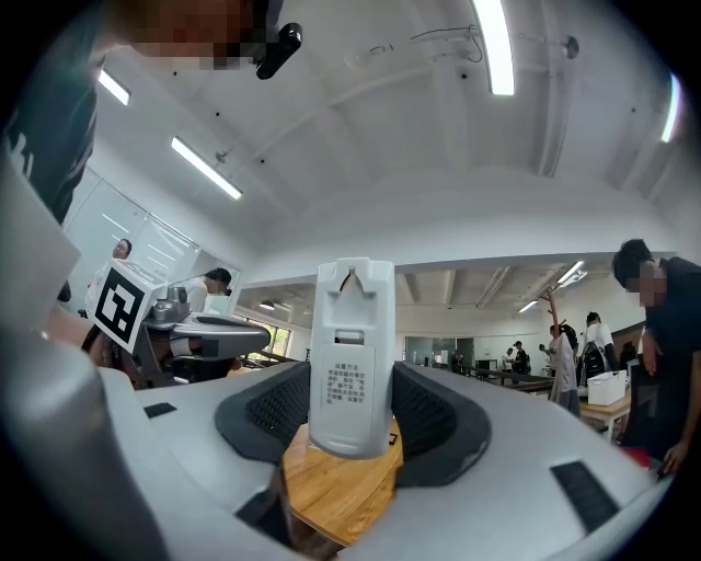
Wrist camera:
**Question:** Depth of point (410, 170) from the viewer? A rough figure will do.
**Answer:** 2.3m

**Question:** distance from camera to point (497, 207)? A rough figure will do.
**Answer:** 1.5m

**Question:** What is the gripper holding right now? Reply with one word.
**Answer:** Remote

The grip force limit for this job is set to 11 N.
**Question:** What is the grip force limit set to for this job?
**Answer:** 11 N

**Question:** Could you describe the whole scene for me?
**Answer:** A gripper holds up a white object with printed text on its back, above a wooden table in a large, bright room with white walls and strip lights on the ceiling. Several people are around the room, including one leaning in close at the upper left and one in dark clothes on the right. On the left there is another grey device with a black-and-white square marker on it.

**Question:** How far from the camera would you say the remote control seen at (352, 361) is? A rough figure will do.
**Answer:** 0.1m

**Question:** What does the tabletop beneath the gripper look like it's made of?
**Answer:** Light-coloured wood

